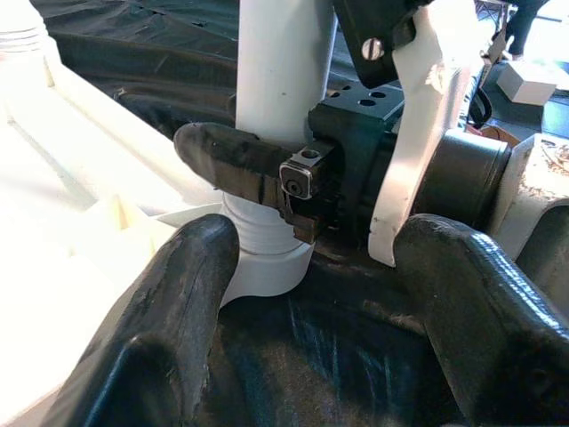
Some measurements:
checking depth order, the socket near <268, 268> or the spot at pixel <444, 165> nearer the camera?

spot at pixel <444, 165>

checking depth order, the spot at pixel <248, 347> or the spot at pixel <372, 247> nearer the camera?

spot at pixel <372, 247>

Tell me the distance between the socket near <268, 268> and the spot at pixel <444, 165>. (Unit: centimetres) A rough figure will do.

8

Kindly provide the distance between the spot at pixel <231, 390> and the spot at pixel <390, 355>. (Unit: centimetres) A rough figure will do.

7

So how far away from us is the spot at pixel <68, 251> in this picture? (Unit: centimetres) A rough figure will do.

15

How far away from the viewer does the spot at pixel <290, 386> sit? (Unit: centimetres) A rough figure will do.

14

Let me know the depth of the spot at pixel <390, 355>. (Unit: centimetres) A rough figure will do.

16

